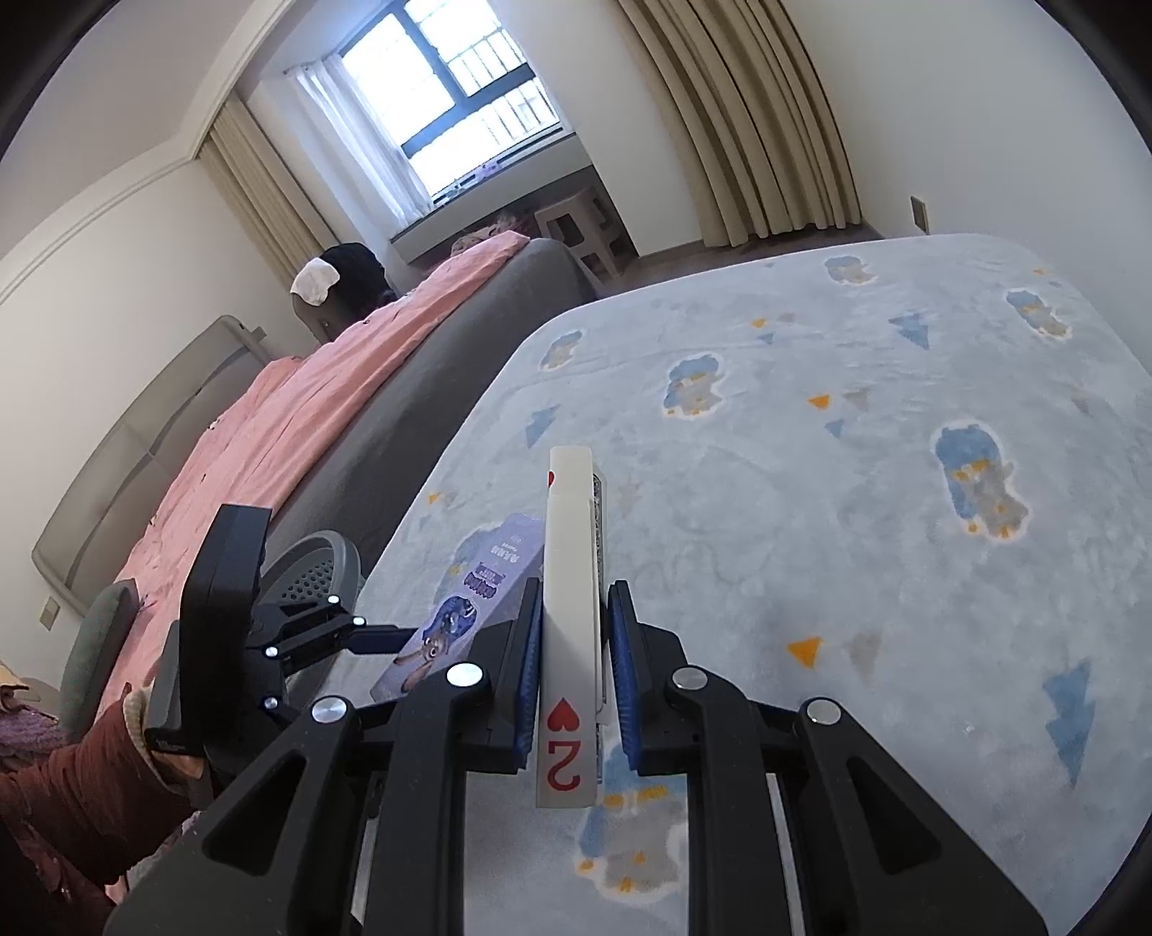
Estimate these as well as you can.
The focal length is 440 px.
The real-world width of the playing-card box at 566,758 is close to 1.4 centimetres.
